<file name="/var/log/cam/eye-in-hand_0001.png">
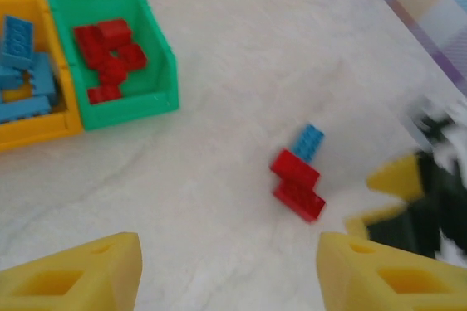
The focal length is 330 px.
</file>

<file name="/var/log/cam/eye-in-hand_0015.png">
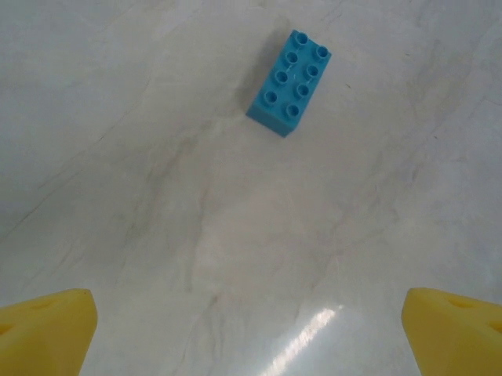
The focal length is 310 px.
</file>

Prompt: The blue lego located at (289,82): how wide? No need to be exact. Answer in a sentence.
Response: The blue lego located at (289,82) is approximately 3 cm in width.

